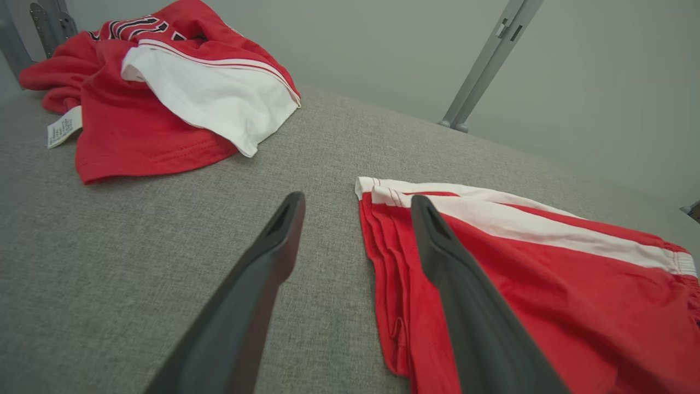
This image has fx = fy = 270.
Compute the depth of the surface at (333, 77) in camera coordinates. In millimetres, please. 572
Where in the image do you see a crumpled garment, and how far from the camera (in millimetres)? (164, 93), 181 millimeters
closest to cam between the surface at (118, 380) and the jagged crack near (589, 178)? jagged crack not visible
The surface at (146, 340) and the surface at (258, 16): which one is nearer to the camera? surface at (146, 340)
